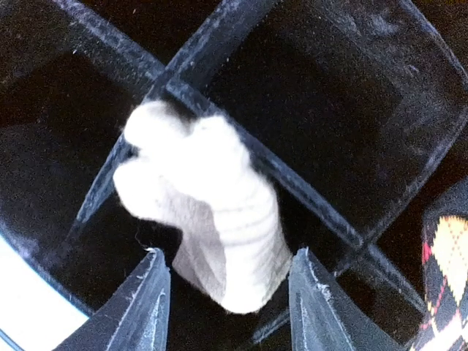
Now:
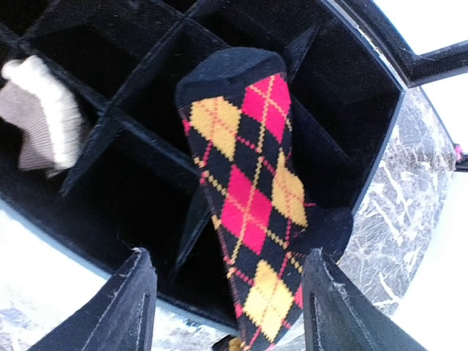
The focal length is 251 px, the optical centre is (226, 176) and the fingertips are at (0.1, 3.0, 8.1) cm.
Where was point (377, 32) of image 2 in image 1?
out of view
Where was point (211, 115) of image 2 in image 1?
[453, 238]
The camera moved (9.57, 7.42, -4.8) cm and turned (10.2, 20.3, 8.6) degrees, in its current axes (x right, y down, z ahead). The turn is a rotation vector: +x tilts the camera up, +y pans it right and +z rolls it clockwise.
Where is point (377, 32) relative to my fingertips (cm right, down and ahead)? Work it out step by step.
Match in image 1: out of view, so can't triangulate
Depth ≈ 15.4 cm
Right of the camera ≈ 12.2 cm
Down from the camera ≈ -11.6 cm
From the fingertips = (right, down, depth) - fingertips = (12.2, -11.6, 15.4) - (0.1, 3.0, 8.1) = (12.1, -14.6, 7.3) cm
Between the fingers? no
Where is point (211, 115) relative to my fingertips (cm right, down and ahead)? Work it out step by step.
Match in image 1: (453, 238)
Lens distortion: too large to triangulate
Depth ≈ 15.4 cm
Right of the camera = (x - centre x) * depth / focal length = (211 - 226) * 15.4 / 251 = -0.9 cm
Down from the camera = (y - centre y) * depth / focal length = (115 - 176) * 15.4 / 251 = -3.7 cm
From the fingertips = (right, down, depth) - fingertips = (-0.9, -3.7, 15.4) - (0.1, 3.0, 8.1) = (-1.0, -6.7, 7.3) cm
Between the fingers? no
